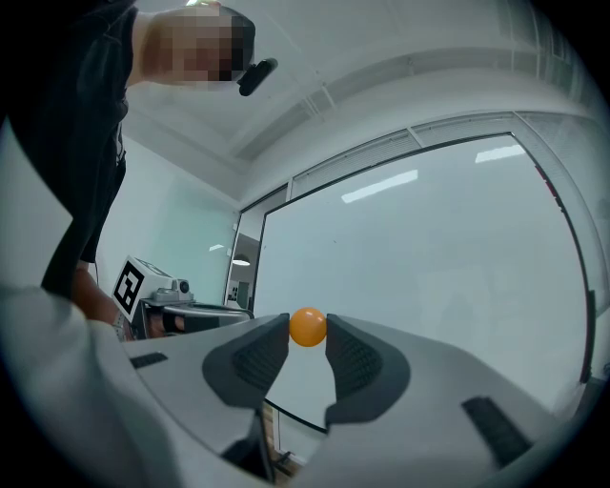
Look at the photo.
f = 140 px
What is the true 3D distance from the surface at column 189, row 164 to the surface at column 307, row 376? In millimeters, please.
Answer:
2499mm.
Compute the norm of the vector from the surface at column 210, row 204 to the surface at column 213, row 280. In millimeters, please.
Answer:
903mm.
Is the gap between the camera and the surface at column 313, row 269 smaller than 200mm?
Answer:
No.
